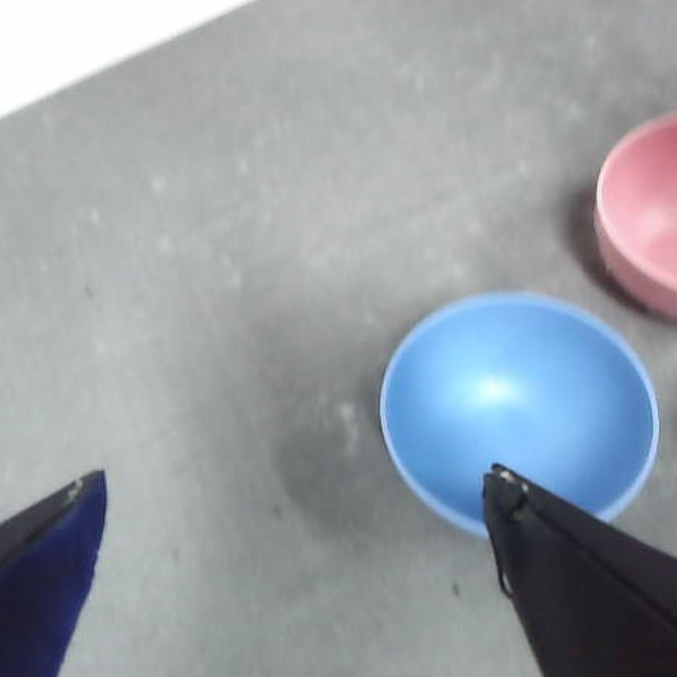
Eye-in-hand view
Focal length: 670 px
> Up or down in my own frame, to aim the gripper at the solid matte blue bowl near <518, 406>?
down
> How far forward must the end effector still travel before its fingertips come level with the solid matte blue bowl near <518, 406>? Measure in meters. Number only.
0.291
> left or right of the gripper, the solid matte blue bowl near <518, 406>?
right
